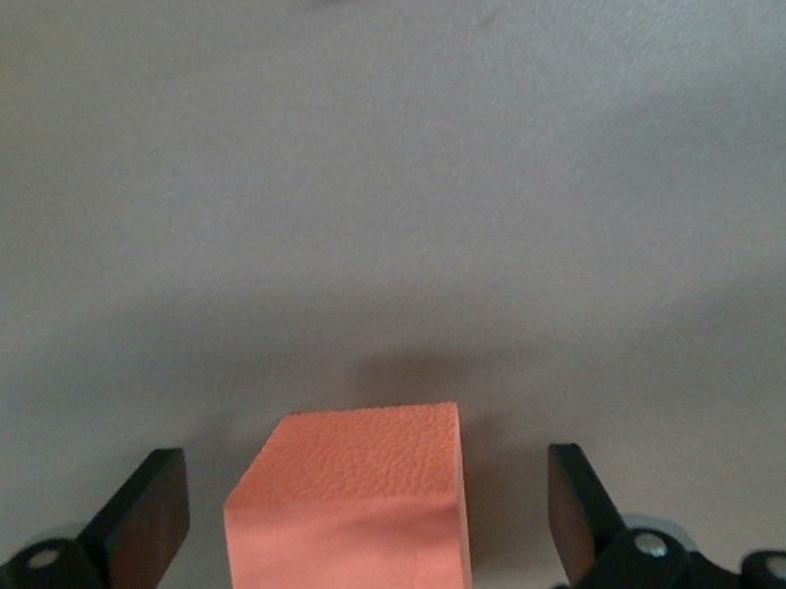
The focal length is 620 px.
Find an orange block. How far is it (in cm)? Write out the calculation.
Location: (344, 513)
Edge pixels: (226, 521), (463, 504)
Apparent size = √((463 − 226)² + (521 − 504)²) = 238 px
Physical size ≈ 5.8 cm
Distance from the camera = focal length × physical size ÷ apparent size = 620 × 5.8 ÷ 238 = 15.1 cm
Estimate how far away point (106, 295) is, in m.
0.22
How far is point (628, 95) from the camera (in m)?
0.19
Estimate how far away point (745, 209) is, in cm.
19.4
